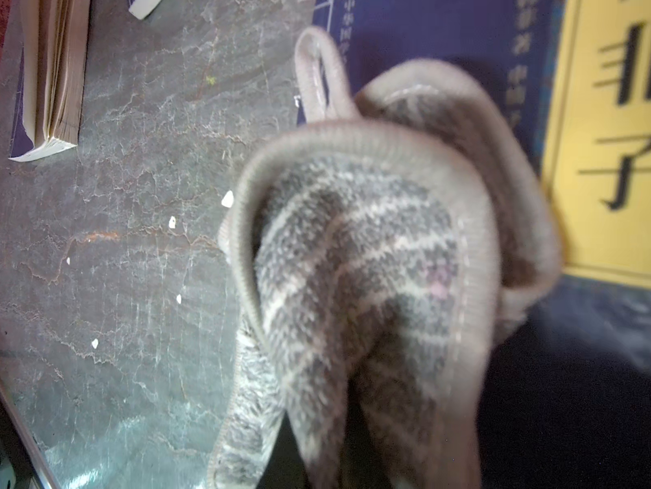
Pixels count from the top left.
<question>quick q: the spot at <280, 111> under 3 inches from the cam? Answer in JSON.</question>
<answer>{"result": false}</answer>
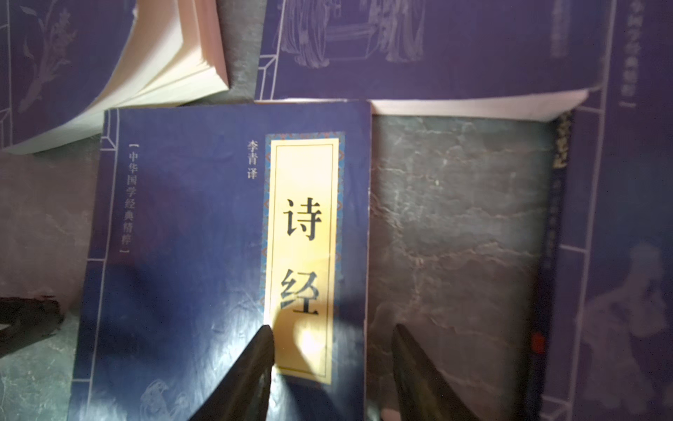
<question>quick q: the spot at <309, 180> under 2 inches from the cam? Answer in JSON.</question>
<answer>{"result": false}</answer>
